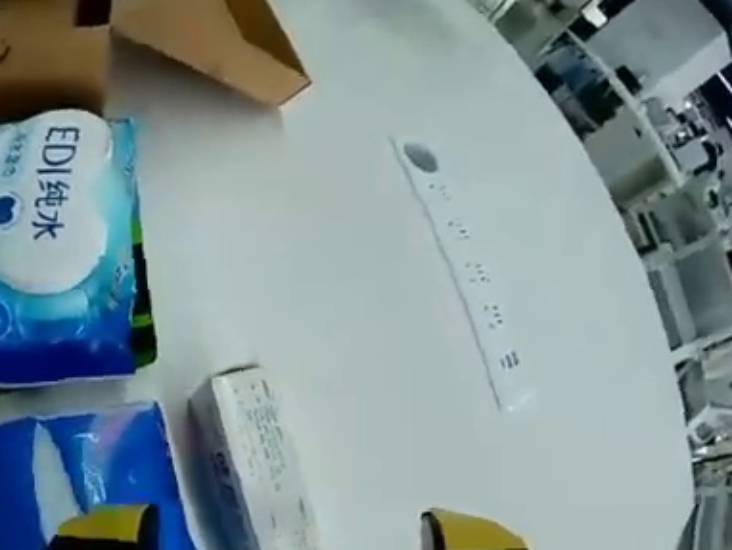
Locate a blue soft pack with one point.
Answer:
(91, 499)

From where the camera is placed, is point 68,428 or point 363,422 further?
point 363,422

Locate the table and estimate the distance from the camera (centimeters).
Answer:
(313, 213), 29.7 centimeters

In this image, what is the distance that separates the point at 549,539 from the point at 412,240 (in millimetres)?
306

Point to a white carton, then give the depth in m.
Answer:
(263, 489), 0.142 m

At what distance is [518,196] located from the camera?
48.4cm

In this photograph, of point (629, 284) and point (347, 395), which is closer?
point (347, 395)

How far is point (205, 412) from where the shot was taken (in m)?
0.159

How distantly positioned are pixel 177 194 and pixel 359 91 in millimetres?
245

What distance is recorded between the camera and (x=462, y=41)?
67.9cm

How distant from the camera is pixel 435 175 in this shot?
402 mm

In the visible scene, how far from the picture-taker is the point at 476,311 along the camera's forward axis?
34.7 centimetres

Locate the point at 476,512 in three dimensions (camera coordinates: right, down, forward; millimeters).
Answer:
(92, 176, 264)

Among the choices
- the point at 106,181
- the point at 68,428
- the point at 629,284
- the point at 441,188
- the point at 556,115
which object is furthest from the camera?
the point at 556,115

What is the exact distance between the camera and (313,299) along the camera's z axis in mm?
265

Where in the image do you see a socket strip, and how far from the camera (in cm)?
(462,271), 35.9 cm

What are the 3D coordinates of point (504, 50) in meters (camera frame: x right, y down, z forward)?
(0.349, -0.533, 0.820)

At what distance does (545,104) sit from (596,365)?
592 mm

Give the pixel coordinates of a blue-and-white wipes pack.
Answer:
[52, 252]

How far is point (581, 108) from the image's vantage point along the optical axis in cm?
360.4

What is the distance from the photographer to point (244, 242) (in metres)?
0.256

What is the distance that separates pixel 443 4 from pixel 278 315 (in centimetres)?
86.6
